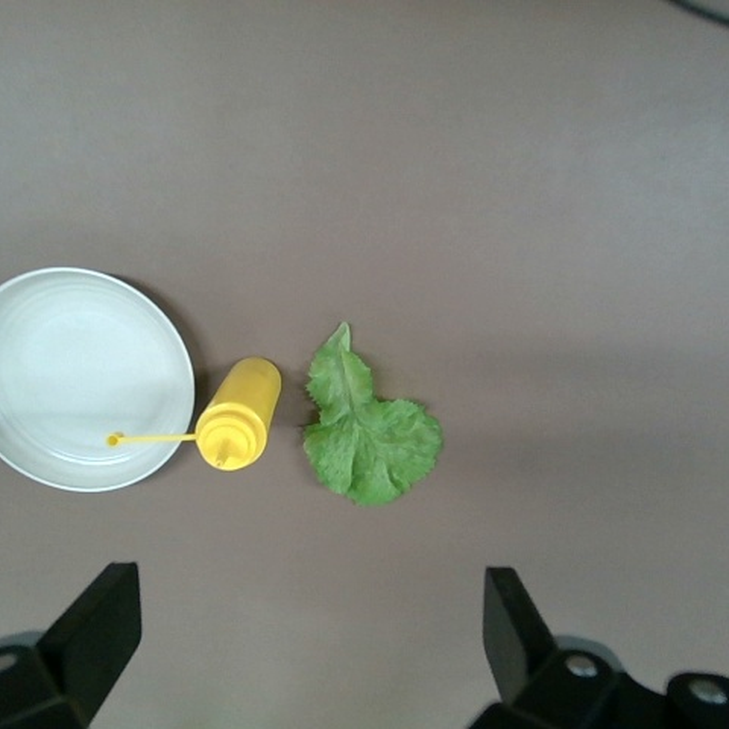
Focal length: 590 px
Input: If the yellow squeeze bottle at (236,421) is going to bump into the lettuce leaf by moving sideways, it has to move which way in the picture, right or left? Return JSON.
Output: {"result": "right"}
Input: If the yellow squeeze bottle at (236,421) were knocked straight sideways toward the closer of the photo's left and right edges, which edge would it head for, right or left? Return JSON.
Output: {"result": "left"}
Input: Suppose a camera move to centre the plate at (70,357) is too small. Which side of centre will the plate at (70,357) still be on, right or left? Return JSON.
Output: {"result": "left"}
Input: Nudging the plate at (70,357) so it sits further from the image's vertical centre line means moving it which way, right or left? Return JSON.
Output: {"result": "left"}
